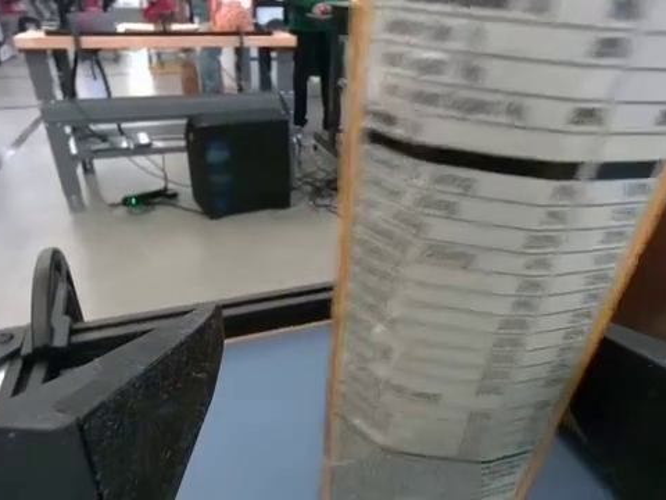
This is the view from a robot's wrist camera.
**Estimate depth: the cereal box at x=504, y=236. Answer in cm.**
5.7 cm

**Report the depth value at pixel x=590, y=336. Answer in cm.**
6.7 cm

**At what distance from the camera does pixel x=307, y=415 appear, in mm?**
268 mm

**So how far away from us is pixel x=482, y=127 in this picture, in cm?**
5.1 cm

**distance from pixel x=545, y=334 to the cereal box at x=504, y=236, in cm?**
1.9 cm

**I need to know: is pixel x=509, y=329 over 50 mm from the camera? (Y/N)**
Y

